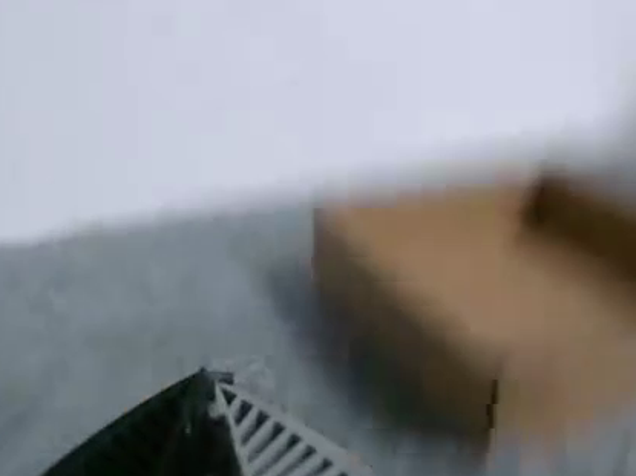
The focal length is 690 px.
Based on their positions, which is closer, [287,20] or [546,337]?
[546,337]

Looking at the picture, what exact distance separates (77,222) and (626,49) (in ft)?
1.47

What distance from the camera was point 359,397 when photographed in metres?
0.31

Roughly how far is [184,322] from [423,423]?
0.454 feet

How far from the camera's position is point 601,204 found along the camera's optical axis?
16.55 inches

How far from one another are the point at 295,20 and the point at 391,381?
0.27 m

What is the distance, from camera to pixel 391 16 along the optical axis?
50.3 cm

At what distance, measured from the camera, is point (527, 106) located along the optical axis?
22.57 inches

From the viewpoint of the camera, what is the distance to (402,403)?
307mm

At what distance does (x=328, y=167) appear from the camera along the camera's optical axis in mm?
536

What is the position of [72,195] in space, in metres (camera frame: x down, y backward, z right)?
(-0.030, -0.468, -0.169)

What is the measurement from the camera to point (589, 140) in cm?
62.2

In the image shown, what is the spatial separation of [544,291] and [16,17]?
13.77 inches

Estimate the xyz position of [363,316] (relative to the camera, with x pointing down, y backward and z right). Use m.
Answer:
(0.040, -0.355, 0.023)

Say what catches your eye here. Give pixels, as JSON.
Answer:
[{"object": "box", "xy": [449, 297]}]

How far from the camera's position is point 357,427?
0.29m

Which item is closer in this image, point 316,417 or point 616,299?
point 316,417

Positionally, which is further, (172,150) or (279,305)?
(172,150)
